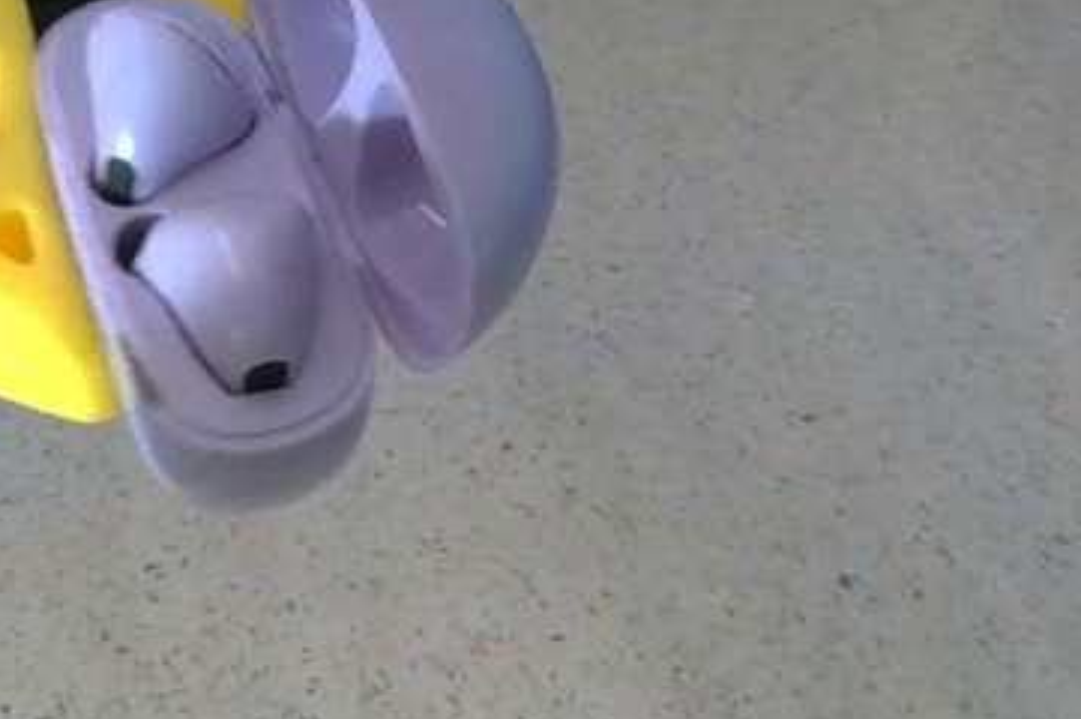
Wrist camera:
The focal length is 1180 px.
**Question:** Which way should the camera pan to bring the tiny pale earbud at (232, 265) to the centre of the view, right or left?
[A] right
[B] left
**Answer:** [B] left

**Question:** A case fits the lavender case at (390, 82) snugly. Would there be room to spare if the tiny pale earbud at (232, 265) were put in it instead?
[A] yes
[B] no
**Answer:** [A] yes

